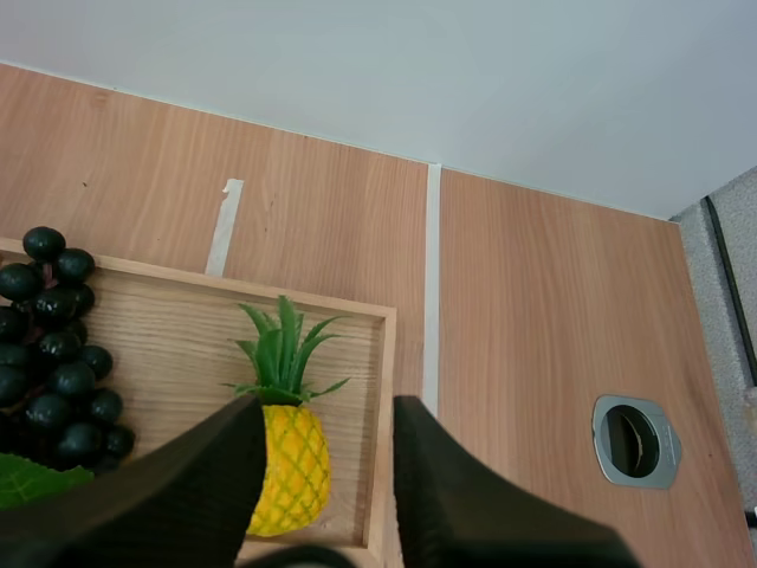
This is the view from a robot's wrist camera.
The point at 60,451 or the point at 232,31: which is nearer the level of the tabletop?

The point at 60,451.

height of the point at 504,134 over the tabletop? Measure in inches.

2.1 inches.

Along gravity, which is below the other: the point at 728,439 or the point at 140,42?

The point at 728,439.

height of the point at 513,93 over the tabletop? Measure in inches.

3.7 inches.

